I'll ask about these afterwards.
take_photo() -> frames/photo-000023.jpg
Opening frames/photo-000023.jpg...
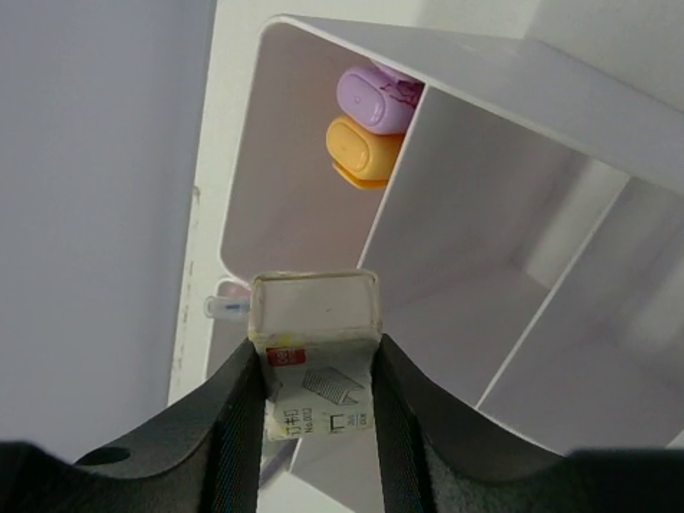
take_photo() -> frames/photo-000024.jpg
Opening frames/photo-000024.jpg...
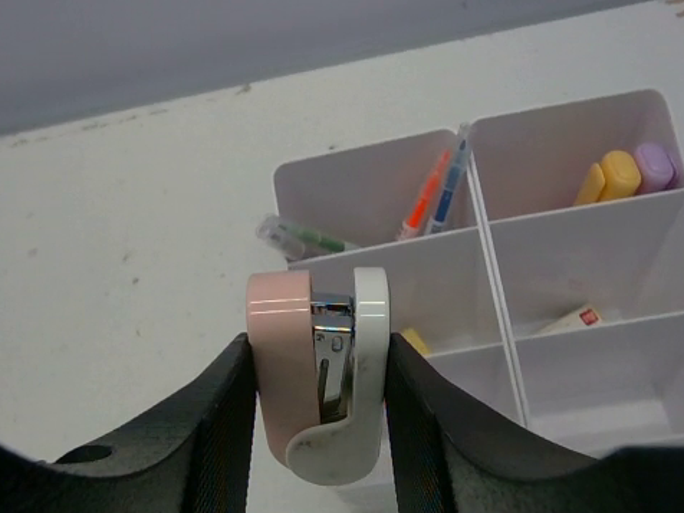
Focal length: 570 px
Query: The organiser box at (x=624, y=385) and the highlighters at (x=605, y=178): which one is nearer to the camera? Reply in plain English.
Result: Between the organiser box at (x=624, y=385) and the highlighters at (x=605, y=178), the one more in the foreground is the highlighters.
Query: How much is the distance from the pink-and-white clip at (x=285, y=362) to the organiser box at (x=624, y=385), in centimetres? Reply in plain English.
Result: Measured point to point, the pink-and-white clip at (x=285, y=362) and the organiser box at (x=624, y=385) are 24.9cm apart.
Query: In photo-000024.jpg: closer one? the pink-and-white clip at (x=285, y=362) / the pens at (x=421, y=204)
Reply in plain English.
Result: Between the pens at (x=421, y=204) and the pink-and-white clip at (x=285, y=362), the nearer to the camera turns out to be the pink-and-white clip.
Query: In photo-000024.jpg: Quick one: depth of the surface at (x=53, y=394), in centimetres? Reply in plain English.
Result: The surface at (x=53, y=394) has a depth from the camera of 38.4cm.
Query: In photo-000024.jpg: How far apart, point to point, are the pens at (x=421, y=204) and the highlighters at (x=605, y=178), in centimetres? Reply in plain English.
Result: Between the pens at (x=421, y=204) and the highlighters at (x=605, y=178), the distance is 8.7cm.
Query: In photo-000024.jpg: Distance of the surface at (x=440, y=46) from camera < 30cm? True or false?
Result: false
